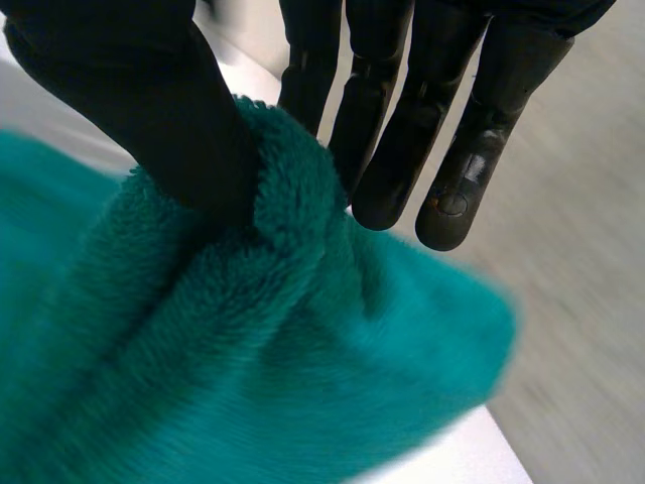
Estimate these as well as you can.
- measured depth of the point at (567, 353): 52.3 cm
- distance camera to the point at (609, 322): 50.3 cm
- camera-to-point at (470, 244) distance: 61.5 cm
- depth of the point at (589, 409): 50.2 cm
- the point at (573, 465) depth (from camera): 50.3 cm
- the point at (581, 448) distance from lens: 50.1 cm
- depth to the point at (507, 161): 60.0 cm
